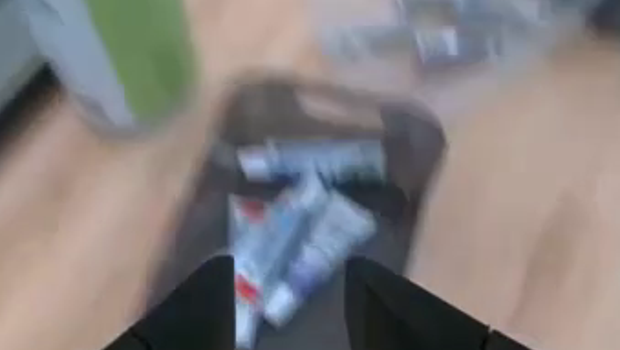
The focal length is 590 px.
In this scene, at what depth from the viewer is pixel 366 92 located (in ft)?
1.556

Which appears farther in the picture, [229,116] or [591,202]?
[591,202]

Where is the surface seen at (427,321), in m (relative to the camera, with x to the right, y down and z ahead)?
(0.015, 0.019, 0.079)

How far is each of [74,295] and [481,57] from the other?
360mm

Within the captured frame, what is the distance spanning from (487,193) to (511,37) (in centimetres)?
14.1

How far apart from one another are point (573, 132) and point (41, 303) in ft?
1.326

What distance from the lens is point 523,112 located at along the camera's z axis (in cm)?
47.1

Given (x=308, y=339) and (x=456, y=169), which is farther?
(x=456, y=169)

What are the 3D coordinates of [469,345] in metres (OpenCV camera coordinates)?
(0.019, 0.020, 0.072)

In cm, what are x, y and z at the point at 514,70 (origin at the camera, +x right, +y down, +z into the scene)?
(15.7, -8.1, 48.4)

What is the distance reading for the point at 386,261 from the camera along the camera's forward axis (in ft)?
1.351

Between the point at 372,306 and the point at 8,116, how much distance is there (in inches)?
17.23

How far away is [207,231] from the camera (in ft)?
1.343

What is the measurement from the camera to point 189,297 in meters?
0.085

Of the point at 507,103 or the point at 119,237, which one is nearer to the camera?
the point at 119,237

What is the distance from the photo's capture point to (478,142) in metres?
0.458

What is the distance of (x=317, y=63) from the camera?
0.486 metres

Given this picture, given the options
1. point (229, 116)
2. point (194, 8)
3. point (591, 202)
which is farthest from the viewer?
point (194, 8)

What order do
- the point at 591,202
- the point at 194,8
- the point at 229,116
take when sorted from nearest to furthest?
the point at 229,116, the point at 591,202, the point at 194,8

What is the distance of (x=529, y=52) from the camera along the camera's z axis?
0.489 metres

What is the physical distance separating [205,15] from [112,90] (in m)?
0.138

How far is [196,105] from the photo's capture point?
464 millimetres

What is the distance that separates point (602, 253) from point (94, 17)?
36.4 cm
